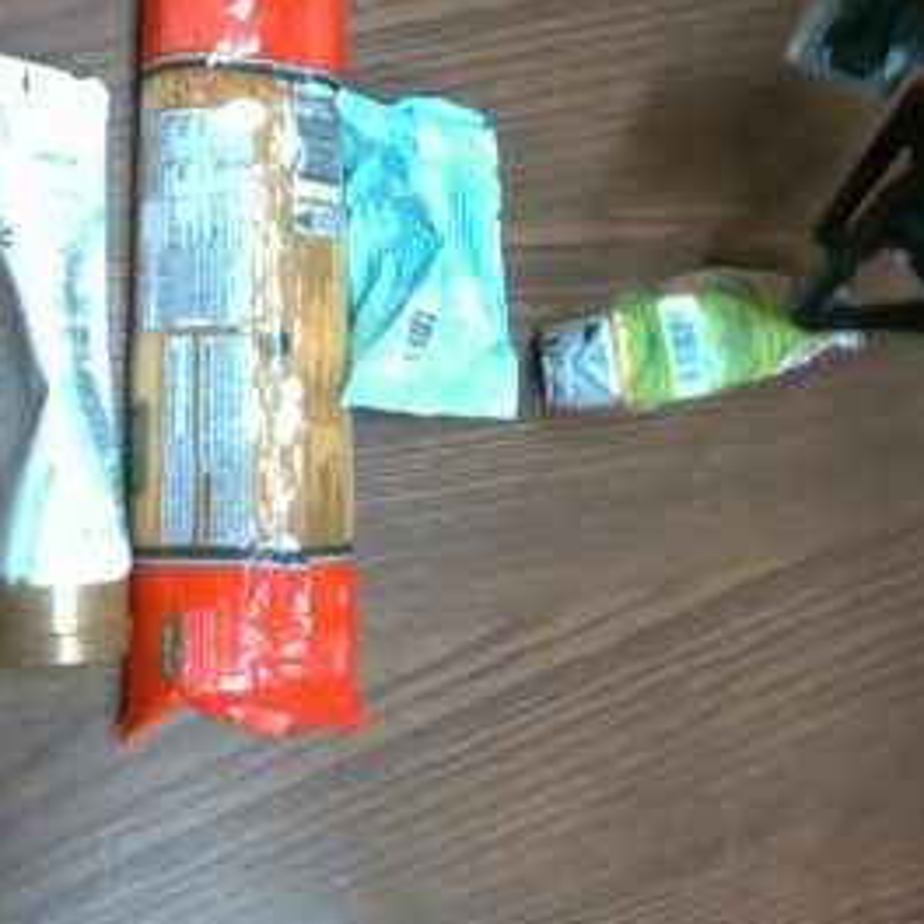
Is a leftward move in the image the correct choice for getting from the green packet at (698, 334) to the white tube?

yes

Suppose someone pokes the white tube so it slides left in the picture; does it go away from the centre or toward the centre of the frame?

away from the centre

